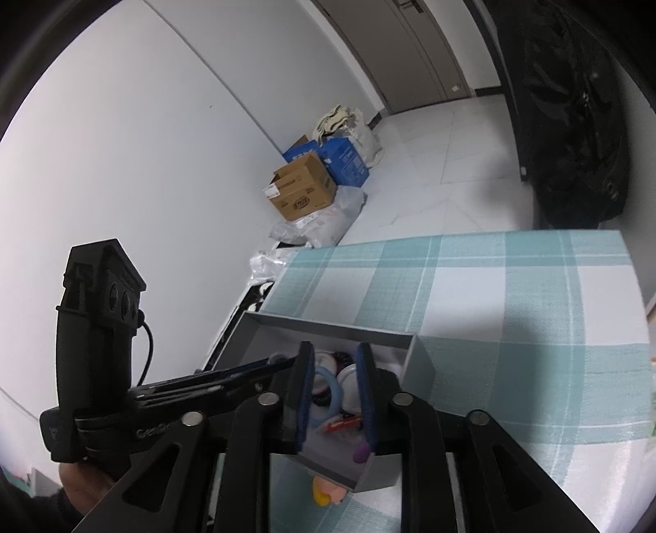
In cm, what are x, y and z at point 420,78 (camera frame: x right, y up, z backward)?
(74.4, 179.4, -156.3)

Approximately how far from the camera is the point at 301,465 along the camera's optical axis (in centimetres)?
11.8

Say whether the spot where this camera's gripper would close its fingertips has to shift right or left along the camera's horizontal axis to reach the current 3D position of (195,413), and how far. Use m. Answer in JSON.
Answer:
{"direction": "left", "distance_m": 0.046}

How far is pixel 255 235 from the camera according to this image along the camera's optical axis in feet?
3.78

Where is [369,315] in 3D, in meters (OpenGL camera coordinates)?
(0.034, -0.031, -0.246)

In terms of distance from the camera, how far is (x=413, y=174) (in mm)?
1152

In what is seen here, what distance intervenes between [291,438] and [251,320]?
0.671ft

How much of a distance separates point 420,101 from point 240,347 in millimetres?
2467

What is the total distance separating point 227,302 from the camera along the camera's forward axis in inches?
42.00

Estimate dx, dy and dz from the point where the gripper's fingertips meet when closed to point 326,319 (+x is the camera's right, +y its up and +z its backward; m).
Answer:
(-0.010, -0.001, -0.143)

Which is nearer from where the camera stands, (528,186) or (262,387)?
(262,387)

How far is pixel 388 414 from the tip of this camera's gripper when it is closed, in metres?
0.06

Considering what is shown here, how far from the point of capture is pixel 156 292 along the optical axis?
0.81 meters

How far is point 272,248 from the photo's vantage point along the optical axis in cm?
121.0

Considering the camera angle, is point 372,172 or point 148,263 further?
point 372,172

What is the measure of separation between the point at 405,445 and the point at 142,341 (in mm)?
1065

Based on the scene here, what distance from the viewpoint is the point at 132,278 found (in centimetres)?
13.7

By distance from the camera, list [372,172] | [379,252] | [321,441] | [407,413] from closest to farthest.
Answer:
[407,413]
[321,441]
[379,252]
[372,172]

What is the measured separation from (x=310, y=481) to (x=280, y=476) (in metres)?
0.03

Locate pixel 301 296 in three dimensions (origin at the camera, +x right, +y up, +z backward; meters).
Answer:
(-0.043, -0.016, -0.318)

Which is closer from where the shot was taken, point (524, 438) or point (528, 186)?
point (524, 438)

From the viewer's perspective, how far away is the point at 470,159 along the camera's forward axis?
0.99m

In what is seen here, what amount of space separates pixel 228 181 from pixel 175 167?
0.884ft

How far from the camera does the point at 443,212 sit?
88.8cm

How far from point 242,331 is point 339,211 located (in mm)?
921

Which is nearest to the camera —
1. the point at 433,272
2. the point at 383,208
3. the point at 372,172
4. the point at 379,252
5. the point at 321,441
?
the point at 321,441

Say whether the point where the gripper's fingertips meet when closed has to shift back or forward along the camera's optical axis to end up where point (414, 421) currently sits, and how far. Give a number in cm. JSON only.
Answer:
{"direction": "back", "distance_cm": 7.0}
